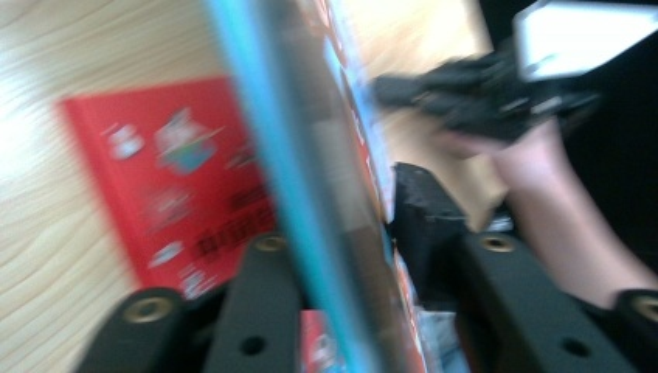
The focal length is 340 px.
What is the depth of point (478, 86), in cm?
27.5
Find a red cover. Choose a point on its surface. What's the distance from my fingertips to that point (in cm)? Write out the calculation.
Where the fingertips would meet: at (359, 192), depth ≈ 11.2 cm
Red cover: at (163, 139), depth ≈ 17.8 cm
Ahead = object depth - fingertip depth = 17.8 - 11.2 = 6.6 cm
Right of the fingertips ≈ -9.8 cm
Down from the fingertips ≈ -2.7 cm
Distance = √(ahead² + right² + down²) = √(6.6² + (-9.8)² + (-2.7)²) = 12.1 cm
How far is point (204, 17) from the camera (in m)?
0.207
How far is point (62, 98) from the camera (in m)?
0.160
